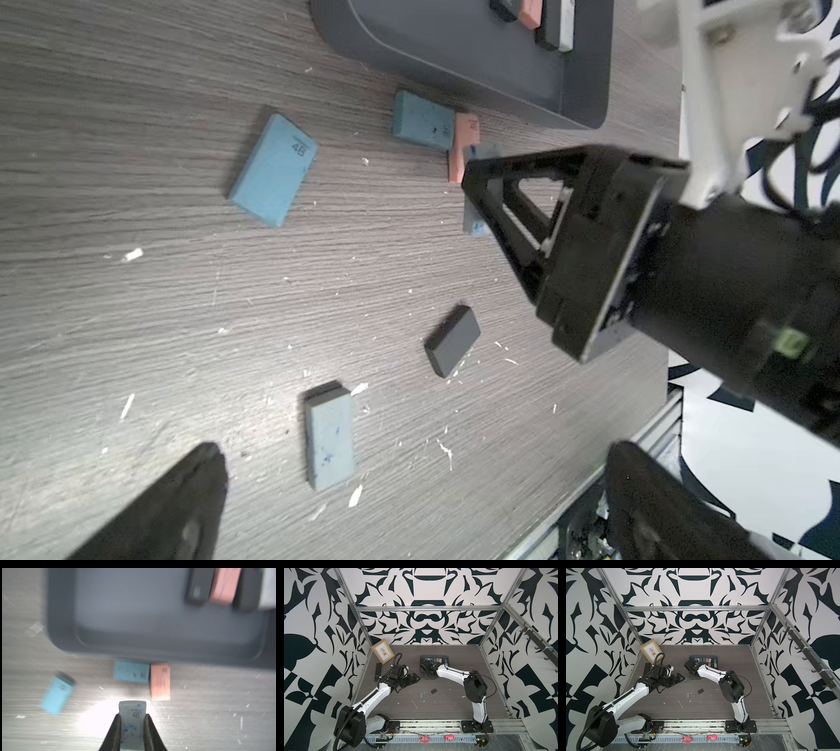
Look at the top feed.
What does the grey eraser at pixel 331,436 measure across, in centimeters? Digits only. 2.5
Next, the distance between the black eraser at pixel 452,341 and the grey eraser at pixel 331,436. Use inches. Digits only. 4.0
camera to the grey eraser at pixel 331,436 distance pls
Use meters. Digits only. 0.214
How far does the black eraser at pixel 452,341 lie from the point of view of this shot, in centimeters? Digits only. 27.5
